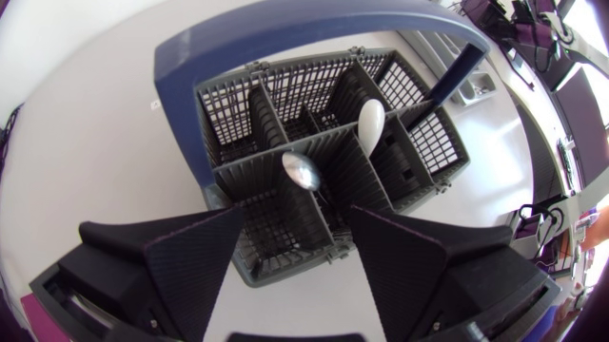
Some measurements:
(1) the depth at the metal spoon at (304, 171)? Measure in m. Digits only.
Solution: 0.139
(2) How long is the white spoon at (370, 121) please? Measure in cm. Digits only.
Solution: 4.2
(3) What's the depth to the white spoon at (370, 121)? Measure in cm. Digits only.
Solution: 15.2
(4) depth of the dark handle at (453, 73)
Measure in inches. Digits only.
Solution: 5.6
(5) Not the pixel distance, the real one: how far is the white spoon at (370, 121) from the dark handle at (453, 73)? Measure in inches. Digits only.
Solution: 3.7
